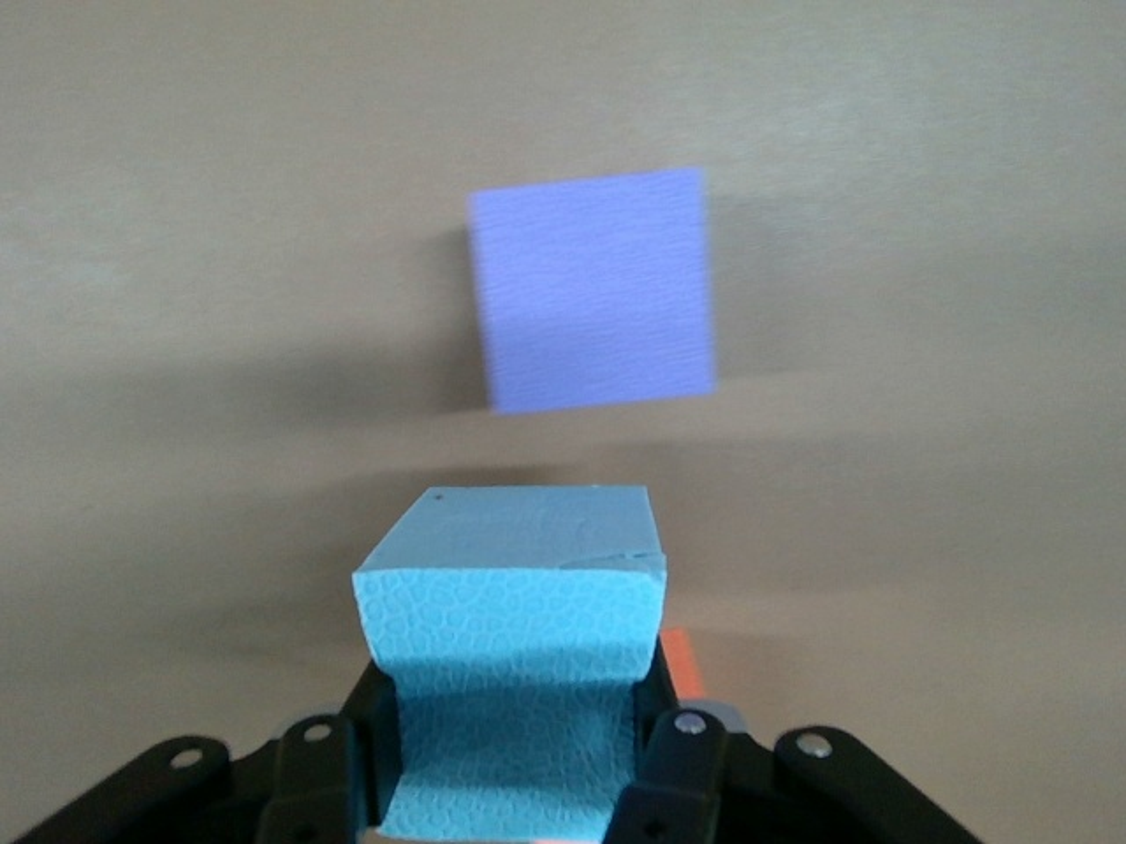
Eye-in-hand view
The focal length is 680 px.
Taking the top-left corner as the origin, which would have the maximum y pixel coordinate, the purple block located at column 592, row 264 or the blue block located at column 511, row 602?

the blue block

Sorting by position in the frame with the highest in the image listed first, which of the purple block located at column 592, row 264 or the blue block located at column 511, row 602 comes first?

the purple block

